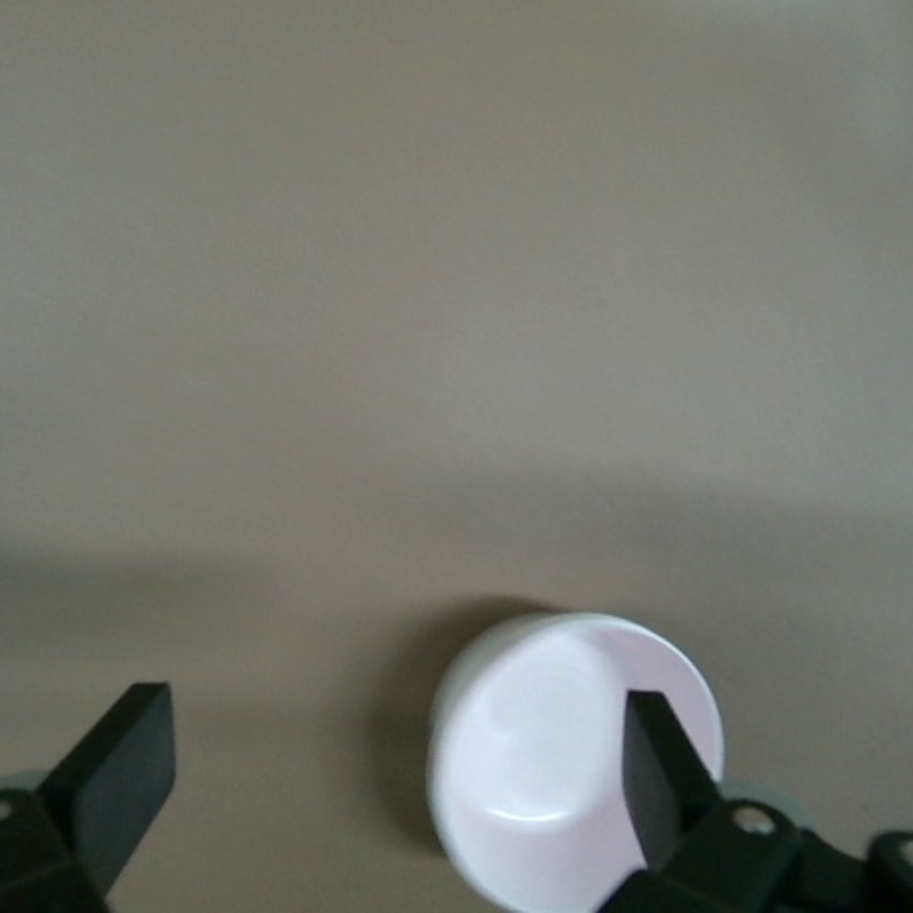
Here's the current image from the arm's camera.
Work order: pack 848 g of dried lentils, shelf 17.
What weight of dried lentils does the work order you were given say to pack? The work order says to pack 848 g of dried lentils.
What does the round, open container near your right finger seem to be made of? Glossy ceramic or plastic
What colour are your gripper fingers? Black
Determine the displacement, expressed in the gripper frame, that brings the fingertips to the pink bowl near (x=564, y=772). Report lengths in mm. right by 59, down by 89, forward by 151
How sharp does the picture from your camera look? Soft and slightly blurry
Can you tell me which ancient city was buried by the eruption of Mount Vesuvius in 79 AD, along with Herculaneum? Pompeii was buried by the eruption of Mount Vesuvius in 79 AD.
